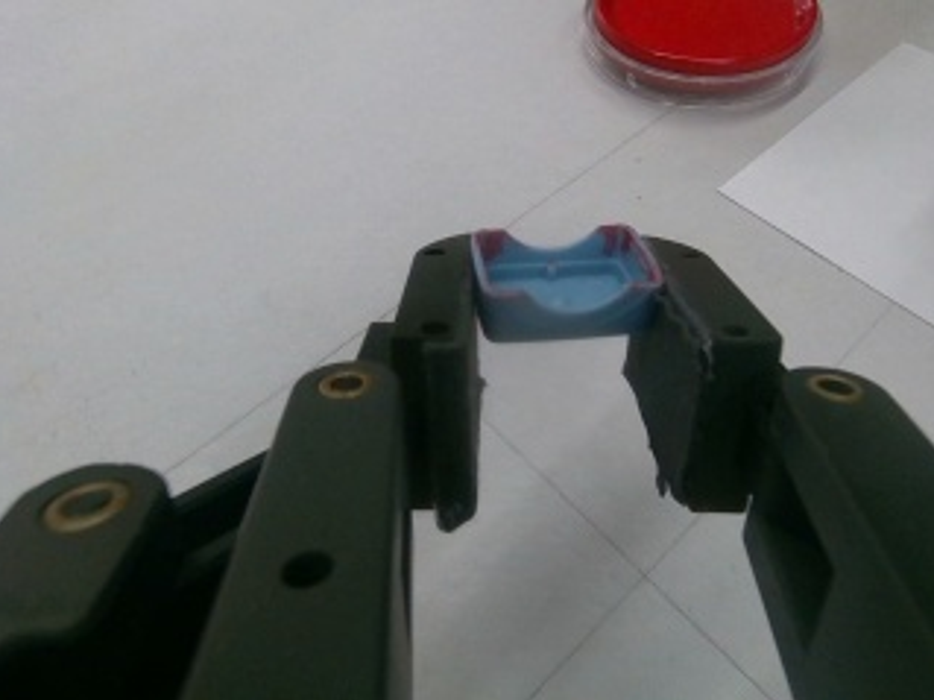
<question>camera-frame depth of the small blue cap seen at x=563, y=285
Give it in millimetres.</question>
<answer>84</answer>
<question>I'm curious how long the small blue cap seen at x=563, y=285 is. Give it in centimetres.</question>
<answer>2.4</answer>
